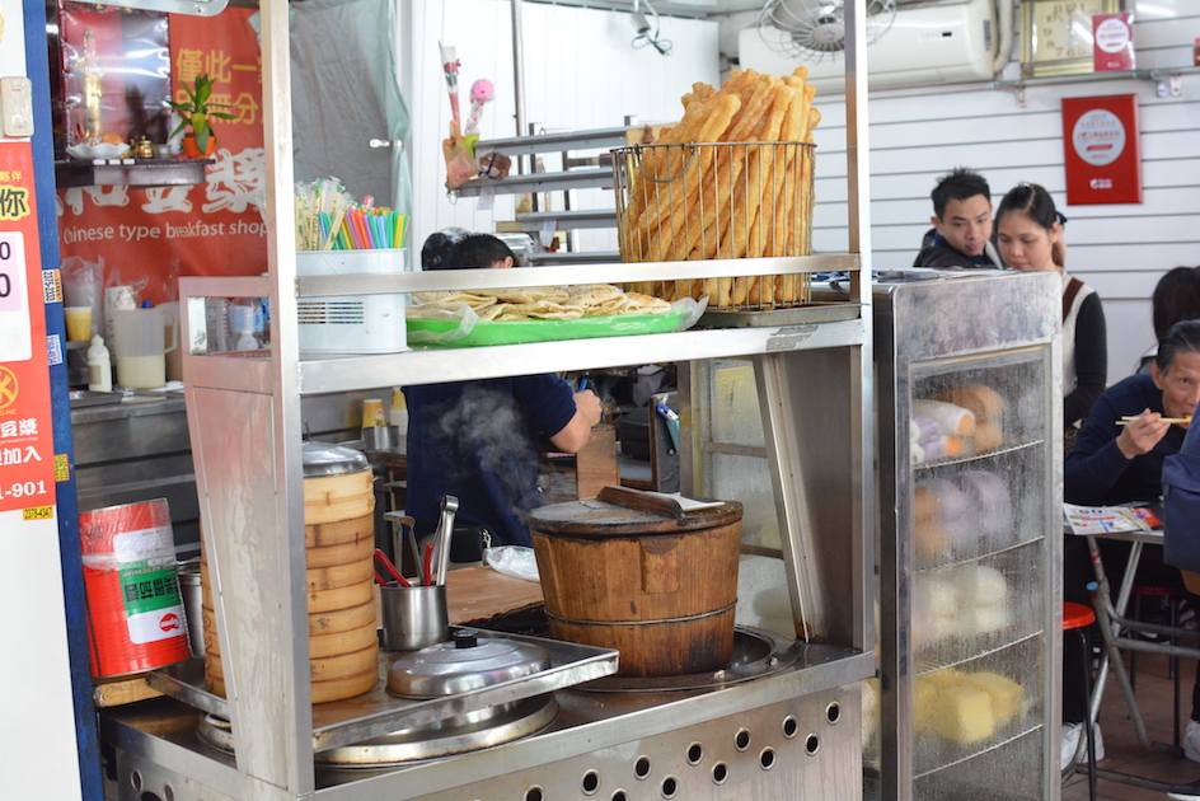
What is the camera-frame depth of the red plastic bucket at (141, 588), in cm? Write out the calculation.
Opposite edges: (119, 504), (145, 670)
Real size across the line of sight ≈ 24.0 cm
Apparent size = √((145 − 119)² + (670 − 504)²) = 168 px
Focal length ≈ 1210 px
Distance from the camera = focal length × real size ÷ apparent size = 1210 × 24.0 ÷ 168 = 172.9 cm
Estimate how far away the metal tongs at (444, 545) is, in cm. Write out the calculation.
Opposite edges: (450, 495), (436, 585)
Real size across the line of sight ≈ 13.5 cm
Apparent size = √((450 − 436)² + (585 − 495)²) = 91 px
Distance from the camera = focal length × real size ÷ apparent size = 1210 × 13.5 ÷ 91 = 179.5 cm
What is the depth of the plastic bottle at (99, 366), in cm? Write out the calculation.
Opposite edges: (98, 334), (100, 392)
Real size across the line of sight ≈ 21.9 cm
Apparent size = √((100 − 98)² + (392 − 334)²) = 58 px
Distance from the camera = focal length × real size ÷ apparent size = 1210 × 21.9 ÷ 58 = 456.9 cm
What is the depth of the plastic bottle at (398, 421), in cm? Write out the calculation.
Opposite edges: (399, 388), (399, 452)
Real size across the line of sight ≈ 27.8 cm
Apparent size = 452 − 388 = 64 px
Distance from the camera = focal length × real size ÷ apparent size = 1210 × 27.8 ÷ 64 = 525.6 cm
